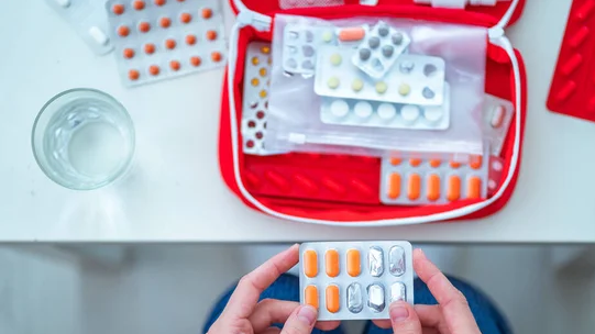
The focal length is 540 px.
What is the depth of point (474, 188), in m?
0.537
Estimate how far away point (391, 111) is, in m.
0.536
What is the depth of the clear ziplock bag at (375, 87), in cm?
53.9
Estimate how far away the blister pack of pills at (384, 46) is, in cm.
53.0
